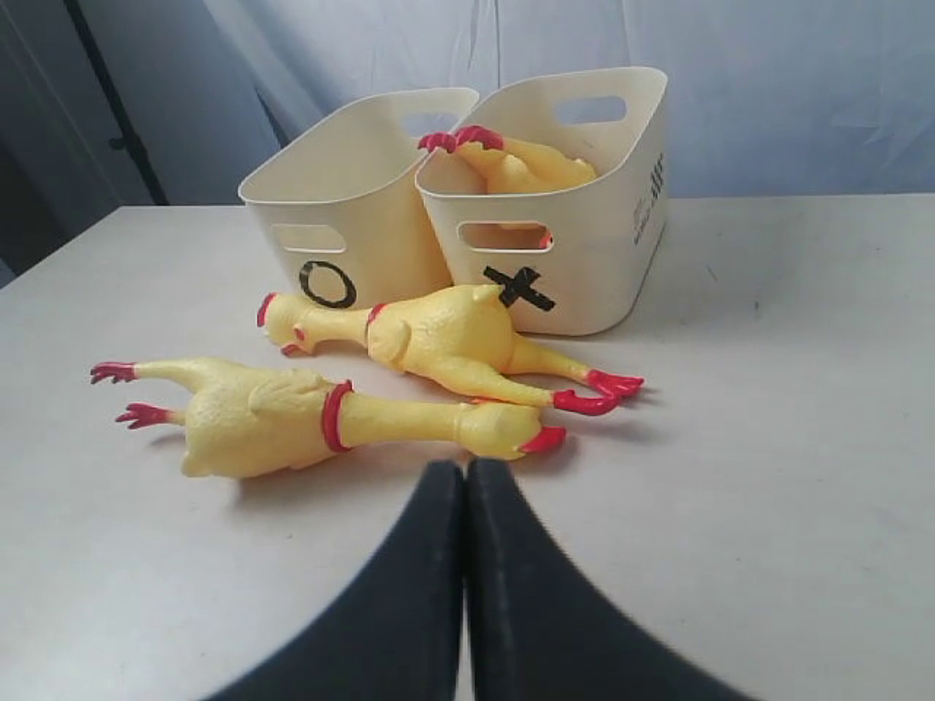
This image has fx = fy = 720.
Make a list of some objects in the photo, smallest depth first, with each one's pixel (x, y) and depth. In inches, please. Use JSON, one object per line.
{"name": "yellow rubber chicken", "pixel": [240, 421], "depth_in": 19.9}
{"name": "yellow rubber chicken", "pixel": [460, 338], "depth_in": 21.3}
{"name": "beige plastic bin", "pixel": [577, 260], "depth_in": 21.7}
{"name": "beige plastic bin", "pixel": [341, 209], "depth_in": 23.4}
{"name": "yellow rubber chicken", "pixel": [507, 165], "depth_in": 25.3}

